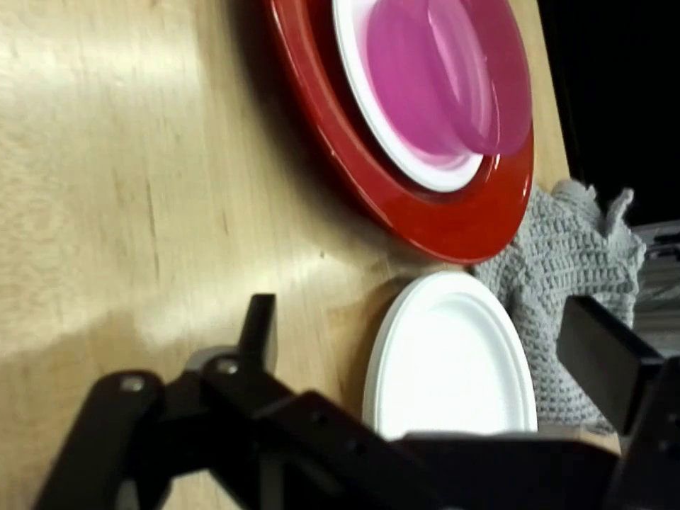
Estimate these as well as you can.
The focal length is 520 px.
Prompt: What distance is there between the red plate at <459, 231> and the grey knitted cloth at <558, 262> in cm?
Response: 13.3 cm.

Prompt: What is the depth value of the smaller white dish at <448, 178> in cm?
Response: 28.9 cm.

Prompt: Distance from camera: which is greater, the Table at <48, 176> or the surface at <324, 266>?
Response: The surface at <324, 266>.

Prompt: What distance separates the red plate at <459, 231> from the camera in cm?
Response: 28.3 cm.

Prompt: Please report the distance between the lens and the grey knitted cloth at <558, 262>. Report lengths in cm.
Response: 37.7 cm.

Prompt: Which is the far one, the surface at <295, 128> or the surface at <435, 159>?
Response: The surface at <435, 159>.

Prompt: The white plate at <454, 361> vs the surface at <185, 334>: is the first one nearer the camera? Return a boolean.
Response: False

